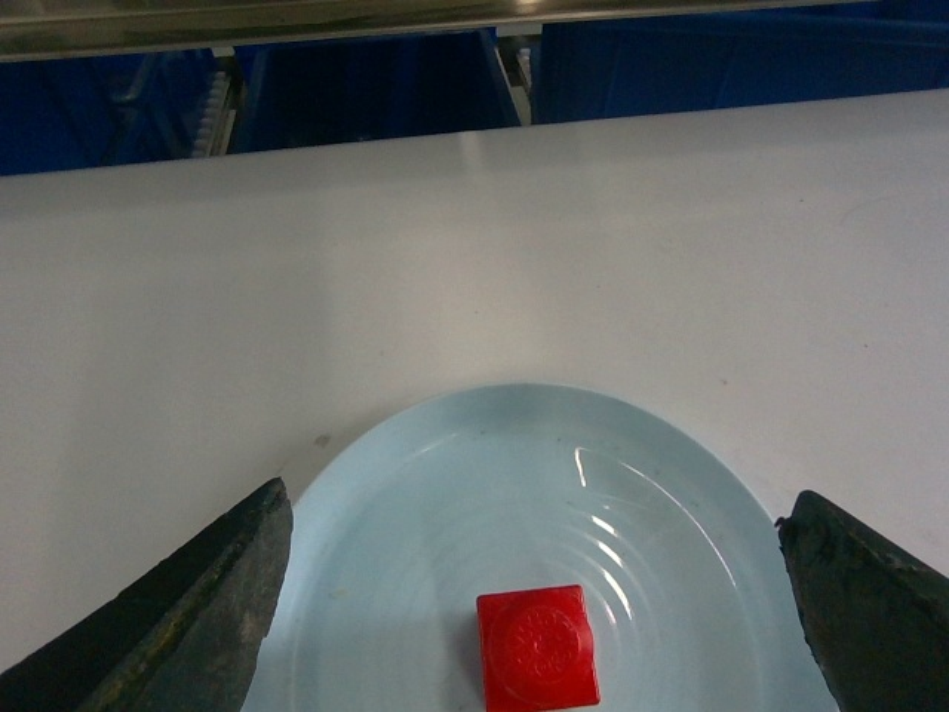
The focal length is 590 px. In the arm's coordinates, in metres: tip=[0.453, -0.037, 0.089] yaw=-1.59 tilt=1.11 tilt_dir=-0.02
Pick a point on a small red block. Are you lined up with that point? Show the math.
Small red block: pixel (540, 648)
Spot straight below the gripper: (515, 591)
Error right in the picture ≈ 0.006 m
Error up in the picture ≈ -0.014 m
Picture right, in the arm's axes = (cos(yaw), sin(yaw)) = (cos(-1.59), sin(-1.59)) = (-0.019, -1.000)
Picture up, in the arm's axes = (-sin(yaw), cos(yaw)) = (1.000, -0.019)
Move = error right × picture right + error up × picture up = 0.006 × (-0.019, -1.000) + (-0.014) × (1.000, -0.019) = (-0.014, -0.006) m
Target = tip + move = (0.453, -0.037) + (-0.014, -0.006) = (0.439, -0.043) m
Distance to move = √((-0.014)² + (-0.006)²) = 0.015 m
Lined up (within 0.02 m)? 0.015 < 0.02, so yes
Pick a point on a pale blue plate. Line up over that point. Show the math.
Pale blue plate: pixel (447, 595)
Spot straight below the gripper: (515, 591)
Error right in the picture ≈ -0.021 m
Error up in the picture ≈ 0.010 m
Picture right, in the arm's axes = (cos(yaw), sin(yaw)) = (cos(-1.59), sin(-1.59)) = (-0.019, -1.000)
Picture up, in the arm's axes = (-sin(yaw), cos(yaw)) = (1.000, -0.019)
Move = error right × picture right + error up × picture up = -0.021 × (-0.019, -1.000) + 0.010 × (1.000, -0.019) = (0.010, 0.021) m
Target = tip + move = (0.453, -0.037) + (0.010, 0.021) = (0.463, -0.016) m
Distance to move = √(0.010² + 0.021²) = 0.023 m
Lined up to begin with (within 0.02 m)? 0.023 ≥ 0.02, so no
